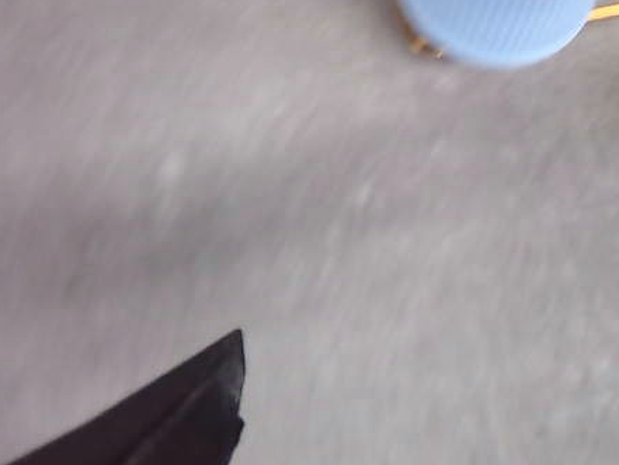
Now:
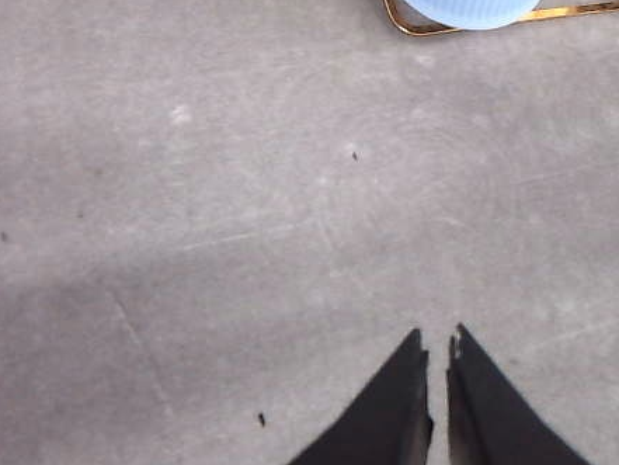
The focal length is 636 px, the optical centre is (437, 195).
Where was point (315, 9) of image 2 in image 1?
[317, 29]
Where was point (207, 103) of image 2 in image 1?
[198, 157]
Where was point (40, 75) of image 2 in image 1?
[8, 137]
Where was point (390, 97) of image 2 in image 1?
[406, 134]
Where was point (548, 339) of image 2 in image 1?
[580, 409]
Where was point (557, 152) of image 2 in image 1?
[596, 188]
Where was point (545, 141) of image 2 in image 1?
[582, 175]
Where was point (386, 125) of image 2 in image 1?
[402, 169]
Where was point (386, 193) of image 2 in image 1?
[403, 251]
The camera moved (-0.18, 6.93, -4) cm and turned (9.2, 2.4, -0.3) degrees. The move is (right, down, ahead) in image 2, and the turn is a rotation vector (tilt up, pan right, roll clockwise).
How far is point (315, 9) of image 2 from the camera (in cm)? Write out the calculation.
Match in image 1: (317, 29)
Lens distortion: small
Without the rotation = (317, 29) rotated by (-9.2, -2.4, 0.3) degrees = (294, 133)
Disparity in y = 133 − 9 = 124 px
Pixels from centre = 133 − 195 = -62 px
Depth = (focal length × move down − pixels from centre × move ahead) / disparity = (636 × 6.93 − (-62) × (-4)) / 124 = (4407.48 − 248) / 124 = 4159.48 / 124 = 33.5 cm
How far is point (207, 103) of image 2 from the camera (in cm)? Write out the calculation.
Match in image 1: (198, 157)
Lens distortion: small
Without the rotation = (198, 157) rotated by (-9.2, -2.4, 0.3) degrees = (166, 258)
Disparity in y = 258 − 103 = 155 px
Pixels from centre = 258 − 195 = 63 px
Depth = (focal length × move down − pixels from centre × move ahead) / disparity = (636 × 6.93 − 63 × (-4)) / 155 = (4407.48 − (-252)) / 155 = 4659.48 / 155 = 30.1 cm
